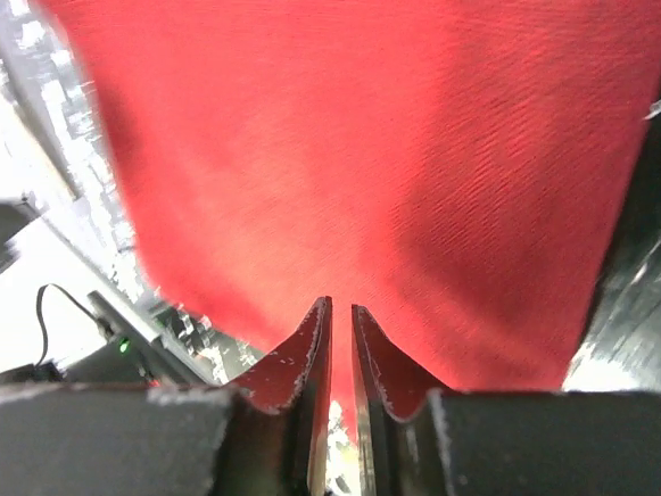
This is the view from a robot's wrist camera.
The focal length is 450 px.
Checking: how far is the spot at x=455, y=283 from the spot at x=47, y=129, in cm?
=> 37.4 centimetres
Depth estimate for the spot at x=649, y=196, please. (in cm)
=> 9.4 centimetres
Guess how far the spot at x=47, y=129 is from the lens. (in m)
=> 0.372 metres
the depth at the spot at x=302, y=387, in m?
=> 0.080 metres
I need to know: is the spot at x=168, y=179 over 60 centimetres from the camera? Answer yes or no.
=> no
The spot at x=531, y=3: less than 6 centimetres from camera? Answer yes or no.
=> no
